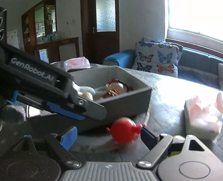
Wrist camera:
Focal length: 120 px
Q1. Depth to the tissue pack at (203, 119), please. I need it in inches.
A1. about 7.7 in

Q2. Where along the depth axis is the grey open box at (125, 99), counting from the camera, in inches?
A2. about 10.2 in

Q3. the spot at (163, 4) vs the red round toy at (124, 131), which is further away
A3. the spot at (163, 4)

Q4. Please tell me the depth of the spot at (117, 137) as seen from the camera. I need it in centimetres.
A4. about 20.4 cm

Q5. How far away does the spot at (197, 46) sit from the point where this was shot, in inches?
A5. about 65.8 in

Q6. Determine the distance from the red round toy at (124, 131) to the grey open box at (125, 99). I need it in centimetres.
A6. about 7.8 cm

